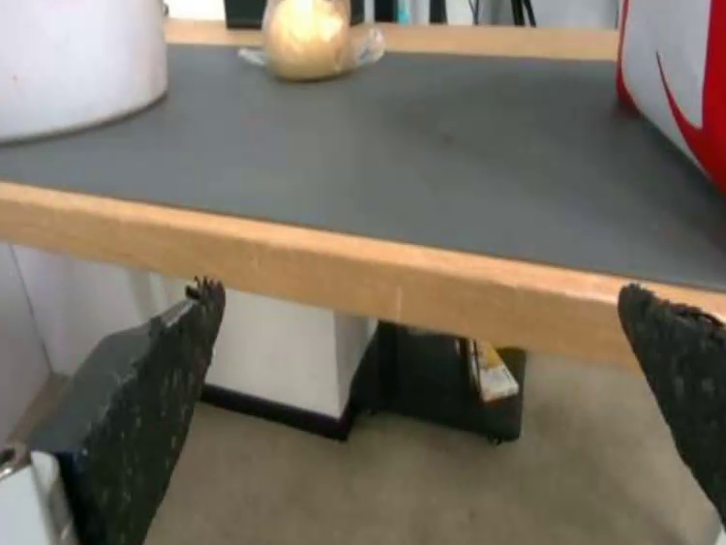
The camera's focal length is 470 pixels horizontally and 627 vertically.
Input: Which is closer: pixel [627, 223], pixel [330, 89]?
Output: pixel [627, 223]
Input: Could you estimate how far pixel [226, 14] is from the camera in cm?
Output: 79
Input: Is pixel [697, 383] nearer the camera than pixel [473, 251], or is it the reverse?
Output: pixel [697, 383]
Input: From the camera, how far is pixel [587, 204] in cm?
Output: 25
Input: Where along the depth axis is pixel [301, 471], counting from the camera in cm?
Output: 115
